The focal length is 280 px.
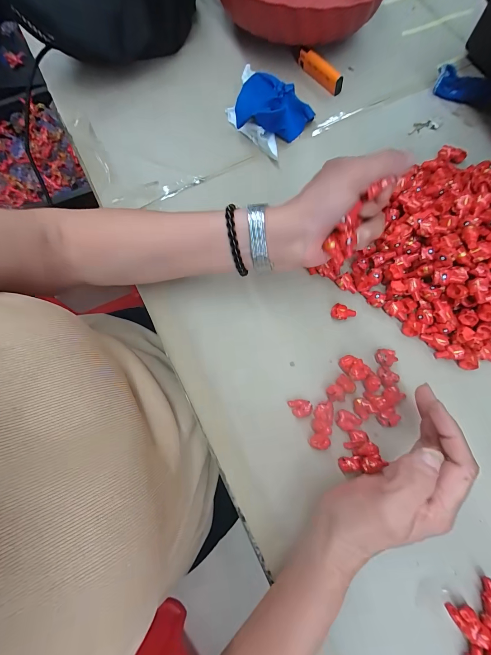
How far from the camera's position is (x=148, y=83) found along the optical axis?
0.430 meters

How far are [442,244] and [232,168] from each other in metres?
0.258

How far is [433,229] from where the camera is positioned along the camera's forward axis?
29.7 cm

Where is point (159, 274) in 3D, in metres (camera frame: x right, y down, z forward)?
(-0.087, -0.053, 0.288)

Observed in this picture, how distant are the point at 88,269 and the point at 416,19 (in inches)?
24.57

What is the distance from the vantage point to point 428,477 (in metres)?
0.188

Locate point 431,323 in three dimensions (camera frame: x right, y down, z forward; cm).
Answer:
(19.9, -0.4, 30.4)

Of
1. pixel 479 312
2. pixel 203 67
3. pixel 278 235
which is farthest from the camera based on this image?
pixel 203 67

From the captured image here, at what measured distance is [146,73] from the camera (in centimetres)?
42.5

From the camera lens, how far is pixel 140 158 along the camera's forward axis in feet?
1.236

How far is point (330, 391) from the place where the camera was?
11.22 inches

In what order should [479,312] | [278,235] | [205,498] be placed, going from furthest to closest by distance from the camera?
[205,498], [479,312], [278,235]

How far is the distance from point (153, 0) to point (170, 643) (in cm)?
137.2

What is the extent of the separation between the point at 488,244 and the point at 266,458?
0.301m

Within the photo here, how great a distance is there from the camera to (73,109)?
0.405 meters

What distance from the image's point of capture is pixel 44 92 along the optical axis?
588 millimetres

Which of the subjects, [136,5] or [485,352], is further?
[136,5]

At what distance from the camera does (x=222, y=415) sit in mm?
309

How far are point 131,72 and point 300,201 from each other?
38.9 centimetres

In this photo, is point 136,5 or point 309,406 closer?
point 309,406

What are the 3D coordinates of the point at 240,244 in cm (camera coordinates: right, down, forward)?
(-0.4, -7.5, 25.5)

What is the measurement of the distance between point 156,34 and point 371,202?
0.401 metres
